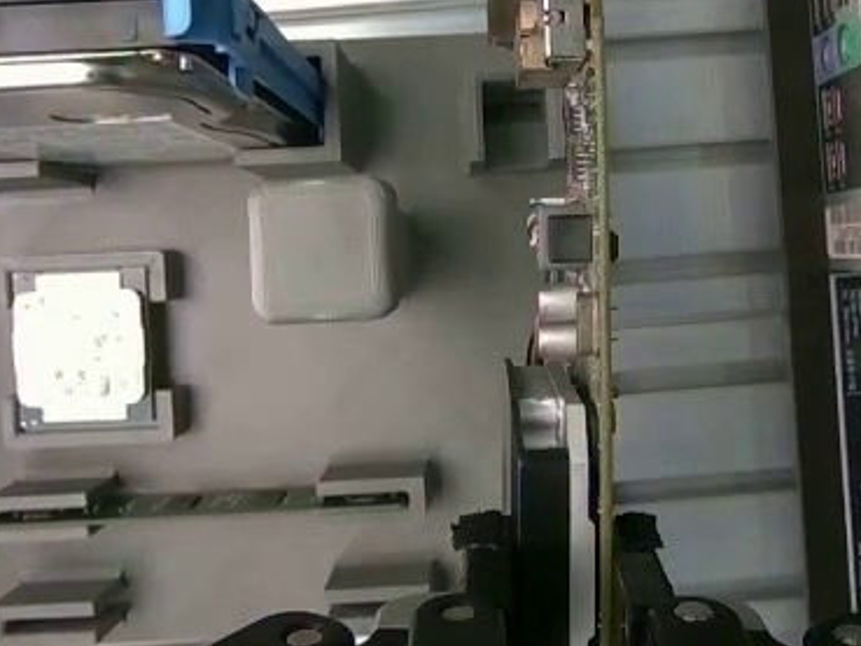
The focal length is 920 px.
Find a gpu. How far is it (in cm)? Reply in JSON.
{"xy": [586, 232], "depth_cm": 15.5}
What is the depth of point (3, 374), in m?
0.32
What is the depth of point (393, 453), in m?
0.33
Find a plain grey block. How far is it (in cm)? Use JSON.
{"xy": [327, 246], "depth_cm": 18.3}
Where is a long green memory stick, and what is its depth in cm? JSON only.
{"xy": [208, 497], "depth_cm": 31.3}
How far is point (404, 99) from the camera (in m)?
0.32
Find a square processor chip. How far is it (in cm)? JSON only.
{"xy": [80, 343], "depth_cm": 30.4}
